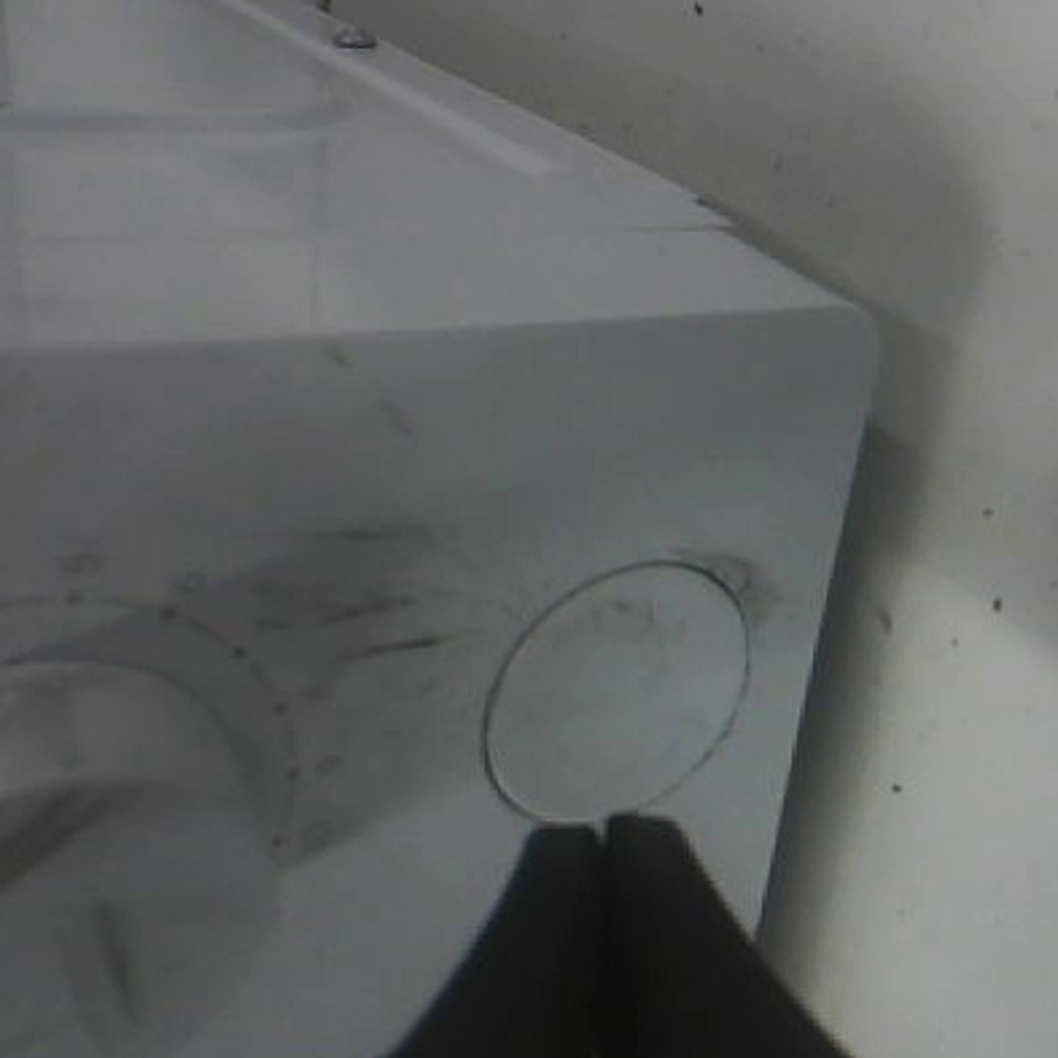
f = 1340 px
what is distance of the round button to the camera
Around 15.7 centimeters.
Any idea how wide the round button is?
Around 3.6 centimeters.
